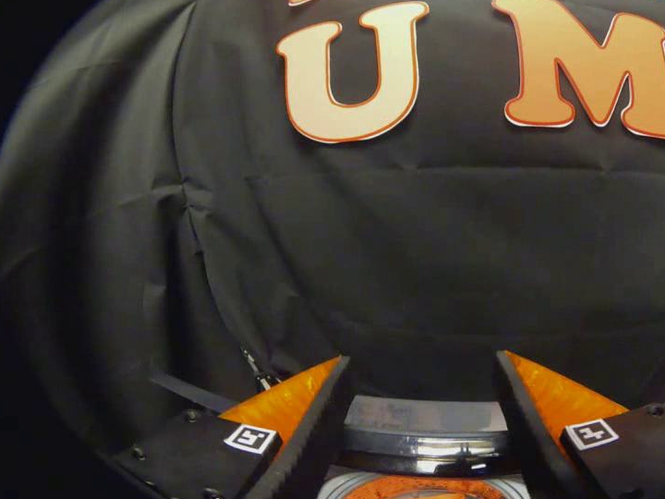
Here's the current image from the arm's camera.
Operator: For this image, determine the depth of point (242,121). No need to be exact.
Robot: roughly 42 cm
Operator: How far off is point (323,353) from point (539,432)? No need to be exact.
Robot: roughly 52 cm
Operator: depth of point (322,52)
No need to be exact.
Robot: roughly 33 cm
Operator: depth of point (477,27)
No need to be exact.
Robot: roughly 24 cm
Operator: Could you estimate how much farther point (323,353) is from the camera than point (539,432)? No need to be exact.
Robot: roughly 48 cm
Operator: depth from camera for point (608,138)
No need to be exact.
Robot: roughly 22 cm
Operator: What depth would a depth sensor at the camera report for point (366,191)? No need to be exact.
Robot: roughly 38 cm
